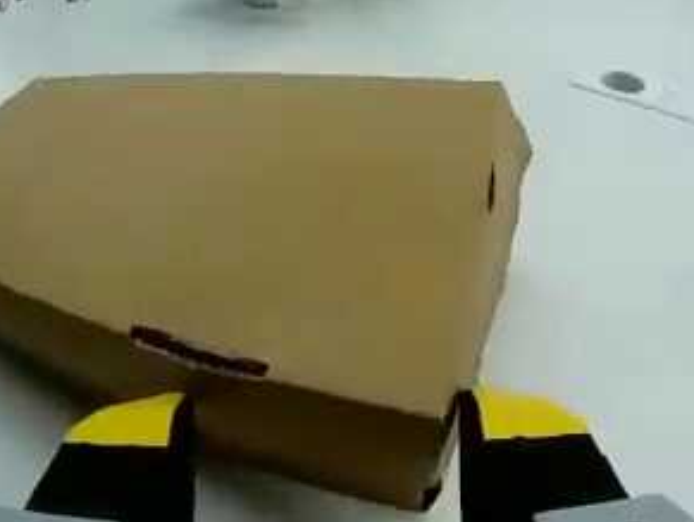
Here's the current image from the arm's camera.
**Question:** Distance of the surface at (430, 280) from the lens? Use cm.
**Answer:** It's roughly 12.5 cm from the lens.

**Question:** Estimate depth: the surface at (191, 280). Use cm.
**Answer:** Around 13.6 cm.

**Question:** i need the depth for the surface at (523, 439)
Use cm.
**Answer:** Estimated at 8.9 cm.

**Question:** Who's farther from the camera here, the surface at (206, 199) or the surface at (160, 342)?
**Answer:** The surface at (206, 199) is the farther one.

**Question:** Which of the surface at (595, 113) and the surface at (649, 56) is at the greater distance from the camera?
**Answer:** Looks like the surface at (649, 56).

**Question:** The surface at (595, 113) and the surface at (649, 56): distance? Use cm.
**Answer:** The distance is about 15.1 cm.

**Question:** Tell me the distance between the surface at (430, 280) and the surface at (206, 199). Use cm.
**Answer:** Roughly 8.0 cm in a straight line.

